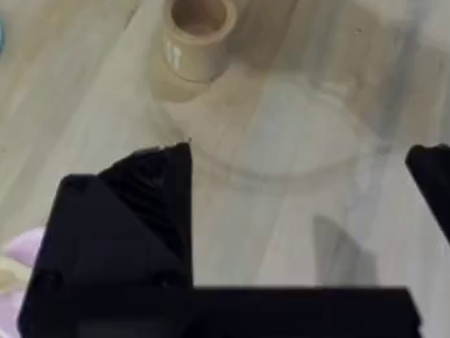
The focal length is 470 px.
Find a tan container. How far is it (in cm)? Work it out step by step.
Position in the image: (201, 11)
Opposite edges: (163, 27), (228, 37)
Size in pixels = sqrt((228 - 163)^2 + (37 - 27)^2) = 66 px
True size: about 5.0 cm
Distance = focal length * true size / size in pixels = 470 * 5.0 / 66 = 35.6 cm
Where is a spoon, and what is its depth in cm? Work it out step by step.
Position in the image: (1, 273)
Opposite edges: (2, 256), (2, 292)
Size in pixels = 292 - 256 = 36 px
True size: about 2.4 cm
Distance = focal length * true size / size in pixels = 470 * 2.4 / 36 = 31.3 cm
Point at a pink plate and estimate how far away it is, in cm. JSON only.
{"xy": [1, 304], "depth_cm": 32.0}
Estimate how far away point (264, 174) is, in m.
0.374
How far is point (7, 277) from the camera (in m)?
0.320
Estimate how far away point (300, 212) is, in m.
0.362
